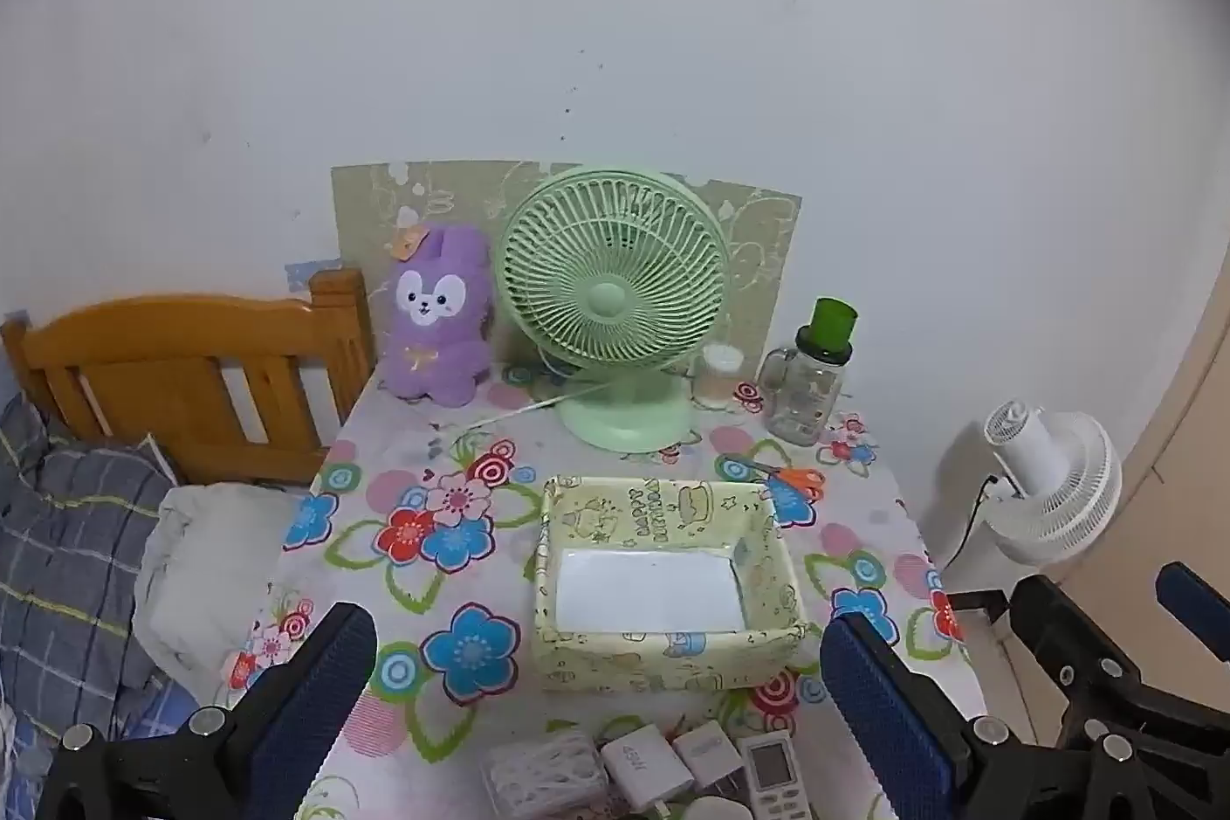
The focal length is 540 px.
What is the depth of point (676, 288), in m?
0.438
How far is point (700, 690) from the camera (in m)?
0.411
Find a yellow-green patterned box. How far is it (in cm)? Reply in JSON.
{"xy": [586, 512], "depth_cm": 46.6}
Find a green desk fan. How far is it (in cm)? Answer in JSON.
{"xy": [610, 263], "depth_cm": 42.9}
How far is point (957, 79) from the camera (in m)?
0.440
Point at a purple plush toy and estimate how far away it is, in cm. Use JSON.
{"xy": [436, 350], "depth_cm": 61.5}
